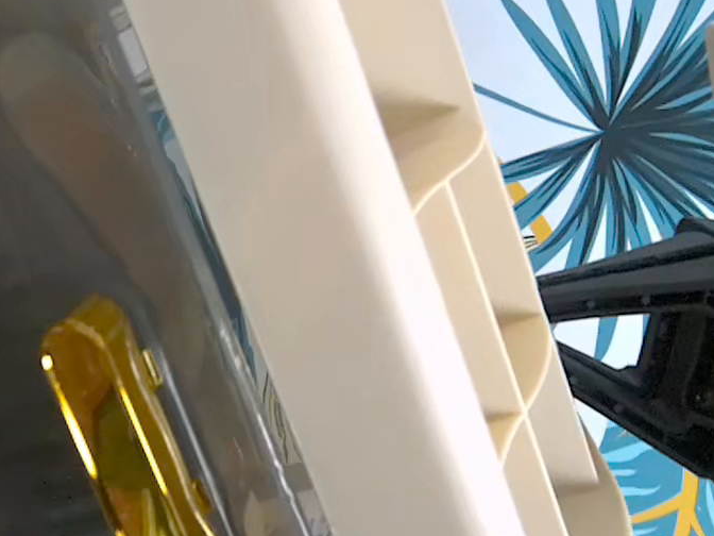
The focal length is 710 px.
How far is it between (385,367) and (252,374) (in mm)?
19

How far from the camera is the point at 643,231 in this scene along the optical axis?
773mm

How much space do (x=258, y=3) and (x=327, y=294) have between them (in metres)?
0.039

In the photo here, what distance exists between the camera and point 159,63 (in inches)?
3.72

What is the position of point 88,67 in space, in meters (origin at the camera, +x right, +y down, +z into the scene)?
(-0.038, -0.027, 0.095)

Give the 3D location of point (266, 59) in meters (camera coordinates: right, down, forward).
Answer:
(-0.013, -0.026, 0.095)

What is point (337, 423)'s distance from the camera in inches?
4.40

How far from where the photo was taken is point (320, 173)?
0.330 ft

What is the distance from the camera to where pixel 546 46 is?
822mm

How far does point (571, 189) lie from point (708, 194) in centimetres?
11.1

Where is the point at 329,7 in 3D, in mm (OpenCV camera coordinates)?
(-4, -33, 98)

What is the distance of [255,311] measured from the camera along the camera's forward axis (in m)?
0.106

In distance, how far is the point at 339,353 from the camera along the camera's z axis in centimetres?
10.9

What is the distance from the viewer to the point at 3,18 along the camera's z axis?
93mm

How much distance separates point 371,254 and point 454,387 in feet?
0.082

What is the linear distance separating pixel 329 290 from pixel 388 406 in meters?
0.019

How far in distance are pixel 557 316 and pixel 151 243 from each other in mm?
193

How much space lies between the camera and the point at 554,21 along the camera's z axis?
0.825 metres
